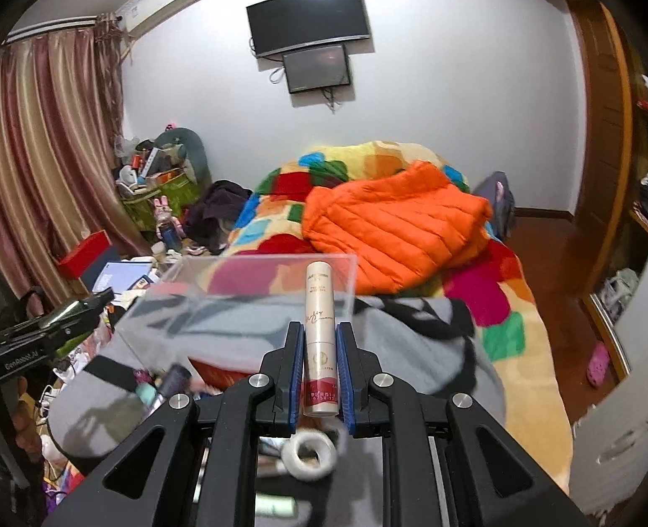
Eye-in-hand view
Q1. Can you tell me which is farther away, the surface at (x=260, y=272) or the surface at (x=270, y=130)?
[a] the surface at (x=260, y=272)
[b] the surface at (x=270, y=130)
A1. b

Q2. Which is more close to camera, the surface at (x=199, y=283) or the surface at (x=511, y=139)?
[a] the surface at (x=511, y=139)
[b] the surface at (x=199, y=283)
A2. b

Q3. Report the point-to-point distance between the surface at (x=260, y=272) and the surface at (x=480, y=195).
[a] 1.67 metres
[b] 0.80 metres
[c] 0.39 metres
A3. a

